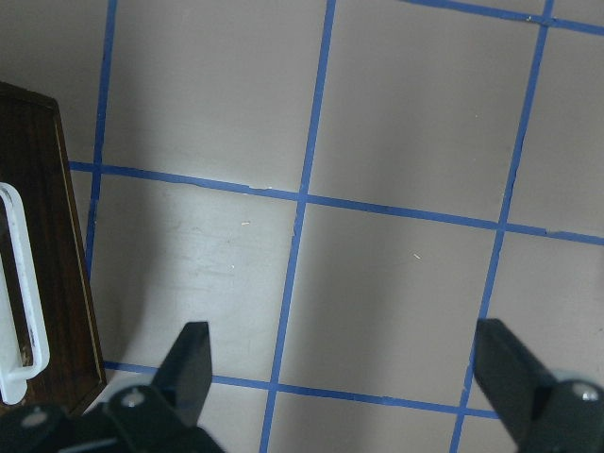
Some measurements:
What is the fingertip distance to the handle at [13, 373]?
33.1cm
